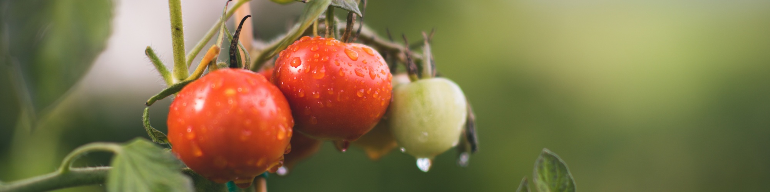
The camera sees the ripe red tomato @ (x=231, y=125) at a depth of 169 mm.
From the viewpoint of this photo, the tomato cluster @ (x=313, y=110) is 198 mm away.
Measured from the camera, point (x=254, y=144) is 173 mm away.
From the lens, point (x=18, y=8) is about 183 mm away.
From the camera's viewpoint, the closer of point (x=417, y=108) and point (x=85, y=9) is point (x=85, y=9).
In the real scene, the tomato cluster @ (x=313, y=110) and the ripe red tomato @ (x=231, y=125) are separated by 37 mm, point to point.
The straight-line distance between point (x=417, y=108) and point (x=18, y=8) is 163 mm.
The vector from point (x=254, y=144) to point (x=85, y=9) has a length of 86 mm.
